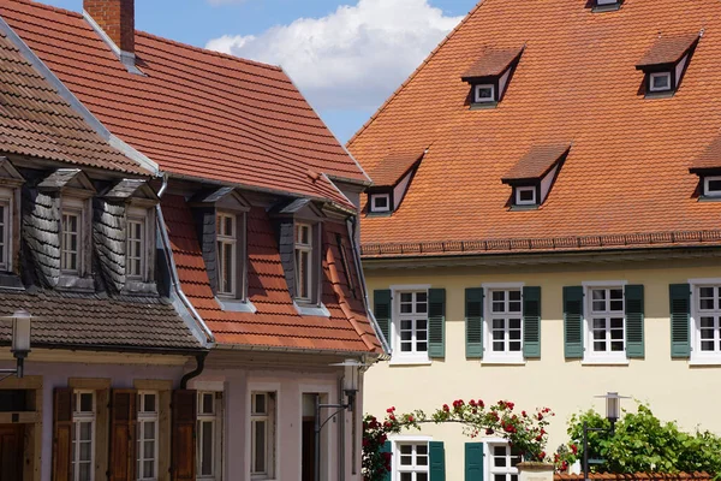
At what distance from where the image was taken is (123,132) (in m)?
28.4

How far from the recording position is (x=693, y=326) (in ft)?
130

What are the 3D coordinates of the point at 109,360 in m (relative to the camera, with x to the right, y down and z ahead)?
(-3.25, 1.55, 26.20)

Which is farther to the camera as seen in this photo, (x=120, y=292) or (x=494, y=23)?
(x=494, y=23)

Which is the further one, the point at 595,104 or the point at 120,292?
the point at 595,104

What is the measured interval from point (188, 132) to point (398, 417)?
43.8 feet

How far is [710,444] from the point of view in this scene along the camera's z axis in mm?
37906

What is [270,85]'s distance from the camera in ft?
114

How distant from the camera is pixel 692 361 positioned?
130 feet

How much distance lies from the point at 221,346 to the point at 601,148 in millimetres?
17122

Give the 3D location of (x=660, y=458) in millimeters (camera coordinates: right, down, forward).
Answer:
(5479, 3985, 36938)

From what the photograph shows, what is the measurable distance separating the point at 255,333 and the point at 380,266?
14.7 m

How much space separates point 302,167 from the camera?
3238 cm

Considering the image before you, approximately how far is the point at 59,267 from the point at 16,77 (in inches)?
120

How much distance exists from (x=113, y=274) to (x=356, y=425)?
8.11m

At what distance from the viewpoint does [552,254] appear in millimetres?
41312

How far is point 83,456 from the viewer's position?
26.1 m

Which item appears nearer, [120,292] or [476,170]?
[120,292]

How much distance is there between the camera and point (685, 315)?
130 feet

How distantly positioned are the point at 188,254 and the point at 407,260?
49.2 feet

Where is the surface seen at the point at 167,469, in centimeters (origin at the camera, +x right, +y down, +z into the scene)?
(-262, 311, 2742)
